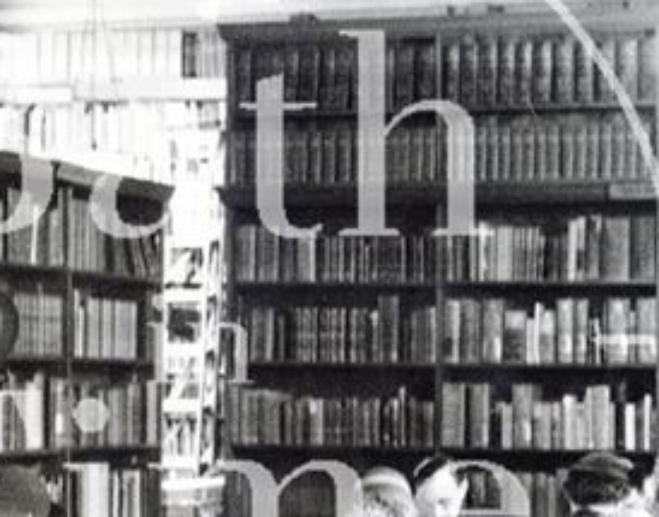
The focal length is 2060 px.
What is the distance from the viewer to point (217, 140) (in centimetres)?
963

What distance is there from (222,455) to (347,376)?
666 mm

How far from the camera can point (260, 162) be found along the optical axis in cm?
915

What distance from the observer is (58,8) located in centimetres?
981

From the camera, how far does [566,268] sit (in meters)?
8.79

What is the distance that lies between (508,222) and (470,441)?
964 millimetres

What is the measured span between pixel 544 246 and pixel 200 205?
174 centimetres

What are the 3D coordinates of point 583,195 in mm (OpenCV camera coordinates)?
(1062, -260, 8752)

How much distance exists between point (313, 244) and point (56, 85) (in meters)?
1.61

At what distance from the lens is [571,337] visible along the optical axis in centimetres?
876

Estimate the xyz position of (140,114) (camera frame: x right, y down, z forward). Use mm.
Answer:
(-888, -679, 9695)

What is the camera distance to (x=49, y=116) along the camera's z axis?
9.79 m

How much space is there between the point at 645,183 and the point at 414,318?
114 cm

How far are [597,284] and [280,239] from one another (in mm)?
1412

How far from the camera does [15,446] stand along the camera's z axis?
8158 millimetres

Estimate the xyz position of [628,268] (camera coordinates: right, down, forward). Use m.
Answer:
(1.25, 0.04, 8.74)

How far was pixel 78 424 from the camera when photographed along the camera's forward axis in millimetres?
8768

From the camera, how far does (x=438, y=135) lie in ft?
29.4
